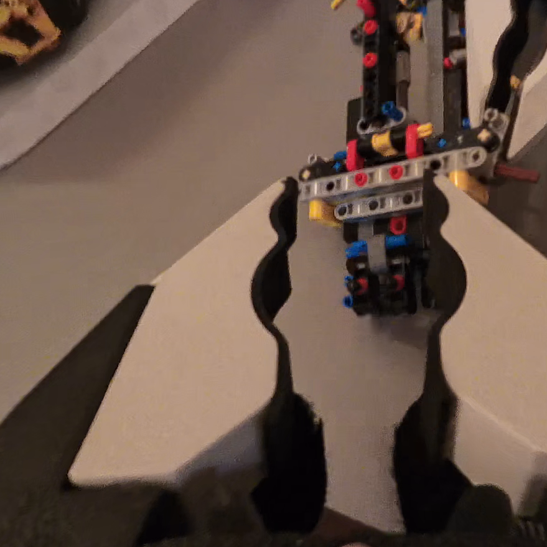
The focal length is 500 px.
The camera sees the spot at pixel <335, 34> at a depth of 33.7 cm.
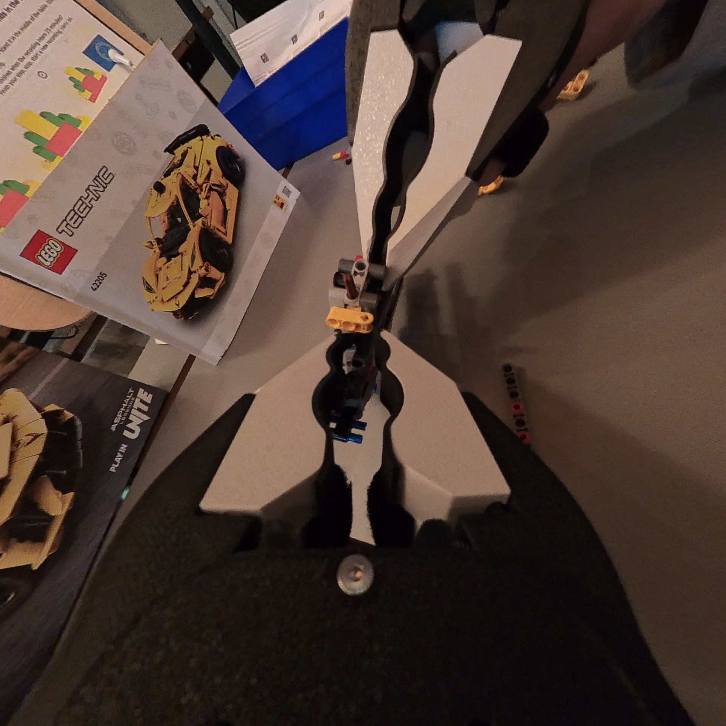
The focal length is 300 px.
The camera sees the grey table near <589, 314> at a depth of 17.2 cm.
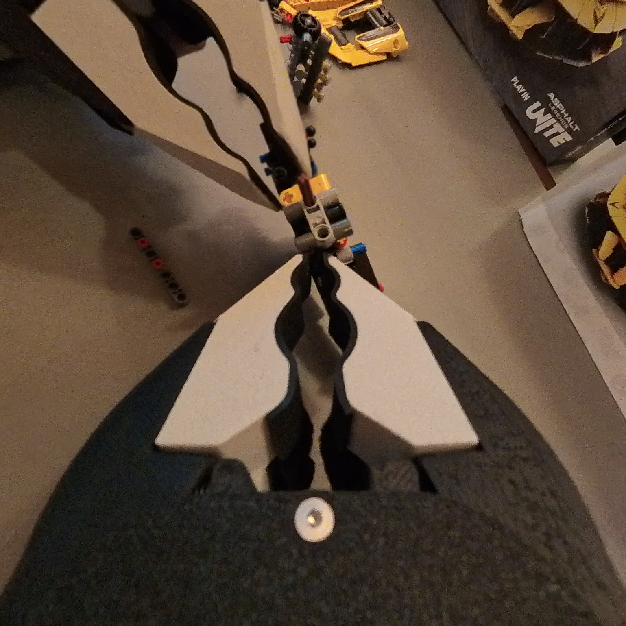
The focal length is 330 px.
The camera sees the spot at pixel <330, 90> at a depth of 28.5 cm.
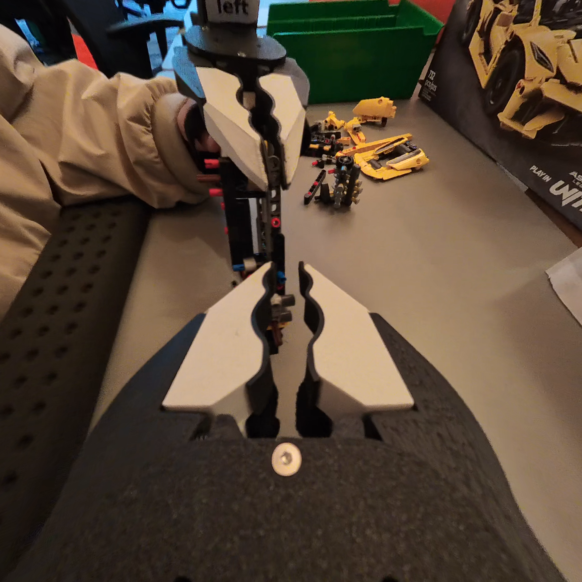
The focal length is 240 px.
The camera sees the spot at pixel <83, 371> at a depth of 19.9 cm.
